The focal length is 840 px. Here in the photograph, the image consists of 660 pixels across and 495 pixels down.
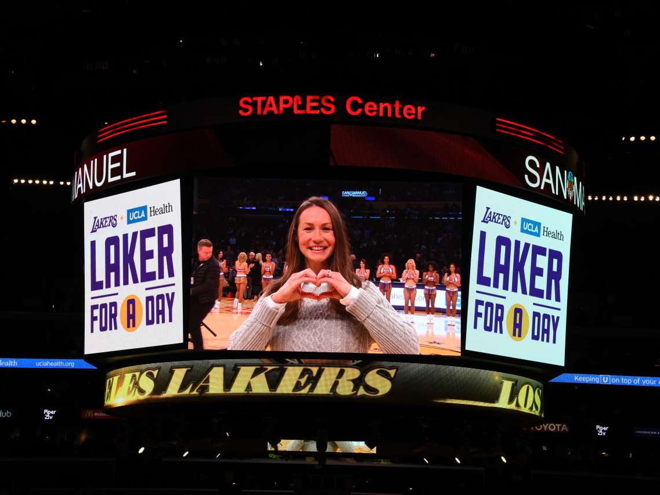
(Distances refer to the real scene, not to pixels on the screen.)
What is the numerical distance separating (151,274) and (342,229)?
3.53m

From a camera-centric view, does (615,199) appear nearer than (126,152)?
No

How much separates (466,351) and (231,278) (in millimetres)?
4330

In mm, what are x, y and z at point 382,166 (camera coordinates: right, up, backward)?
(921, 1422, -14735)

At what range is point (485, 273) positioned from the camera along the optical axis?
587 inches

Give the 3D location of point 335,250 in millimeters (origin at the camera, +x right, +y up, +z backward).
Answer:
(92, -61, -14750)

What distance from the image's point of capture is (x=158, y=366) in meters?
15.3

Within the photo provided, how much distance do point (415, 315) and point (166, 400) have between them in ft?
15.6

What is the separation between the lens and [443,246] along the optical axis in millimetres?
14932

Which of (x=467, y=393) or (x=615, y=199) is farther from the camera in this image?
(x=615, y=199)

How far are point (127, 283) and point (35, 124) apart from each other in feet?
41.1

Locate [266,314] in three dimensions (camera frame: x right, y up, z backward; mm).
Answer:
(-1109, -1170, -14663)

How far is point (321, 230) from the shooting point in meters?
14.8

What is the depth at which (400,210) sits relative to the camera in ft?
48.5

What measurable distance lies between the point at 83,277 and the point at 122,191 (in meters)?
1.93

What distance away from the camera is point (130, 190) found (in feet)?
50.8

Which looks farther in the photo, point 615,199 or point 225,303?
point 615,199

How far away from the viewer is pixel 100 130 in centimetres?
1626

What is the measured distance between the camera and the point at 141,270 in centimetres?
1514

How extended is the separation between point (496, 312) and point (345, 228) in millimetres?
3105

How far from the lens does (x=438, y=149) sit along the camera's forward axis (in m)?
15.0
